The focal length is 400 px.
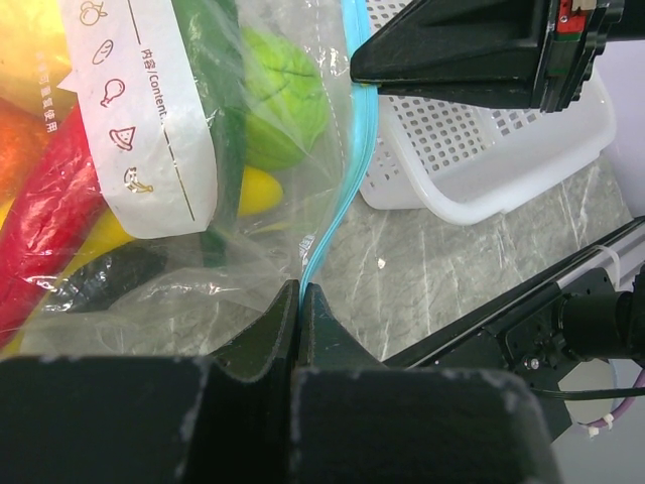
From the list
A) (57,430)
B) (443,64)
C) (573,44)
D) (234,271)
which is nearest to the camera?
(57,430)

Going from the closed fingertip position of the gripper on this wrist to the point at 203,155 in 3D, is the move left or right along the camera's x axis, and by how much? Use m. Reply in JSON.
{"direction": "left", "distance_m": 0.040}

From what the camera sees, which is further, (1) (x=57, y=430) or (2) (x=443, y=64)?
(2) (x=443, y=64)

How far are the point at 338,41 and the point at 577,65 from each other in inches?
4.21

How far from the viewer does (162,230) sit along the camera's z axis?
6.37 inches

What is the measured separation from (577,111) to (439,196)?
0.774ft

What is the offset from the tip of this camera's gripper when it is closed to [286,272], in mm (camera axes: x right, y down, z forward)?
(-18, 2, 132)

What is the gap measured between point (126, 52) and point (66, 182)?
54 millimetres

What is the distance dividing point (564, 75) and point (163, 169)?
0.16 meters

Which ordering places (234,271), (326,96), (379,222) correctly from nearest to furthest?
(326,96), (234,271), (379,222)

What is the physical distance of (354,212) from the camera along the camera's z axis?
0.33 m

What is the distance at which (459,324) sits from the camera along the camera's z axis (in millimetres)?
354

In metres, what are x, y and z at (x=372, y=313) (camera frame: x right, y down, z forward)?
(0.041, 0.055, 0.317)

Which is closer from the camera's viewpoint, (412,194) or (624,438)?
(412,194)

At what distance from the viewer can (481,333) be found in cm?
35.8

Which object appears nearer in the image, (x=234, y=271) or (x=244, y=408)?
(x=244, y=408)

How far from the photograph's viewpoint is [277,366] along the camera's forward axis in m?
0.07

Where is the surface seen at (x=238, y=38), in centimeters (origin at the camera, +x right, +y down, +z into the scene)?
(-3.5, -8.8, 16.7)

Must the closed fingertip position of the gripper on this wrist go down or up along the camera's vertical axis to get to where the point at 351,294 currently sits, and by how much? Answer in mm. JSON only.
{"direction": "down", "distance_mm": 22}

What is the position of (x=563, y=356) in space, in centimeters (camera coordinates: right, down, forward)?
(24.2, 11.1, 38.9)

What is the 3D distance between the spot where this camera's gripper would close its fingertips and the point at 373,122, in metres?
0.08

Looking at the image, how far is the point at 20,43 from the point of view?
152 mm

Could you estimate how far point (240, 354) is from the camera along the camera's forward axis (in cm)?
8.0

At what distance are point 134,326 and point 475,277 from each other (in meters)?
0.29

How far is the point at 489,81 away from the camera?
172 millimetres

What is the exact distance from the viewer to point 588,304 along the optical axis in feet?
1.24

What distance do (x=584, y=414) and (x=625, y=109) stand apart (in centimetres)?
42.9
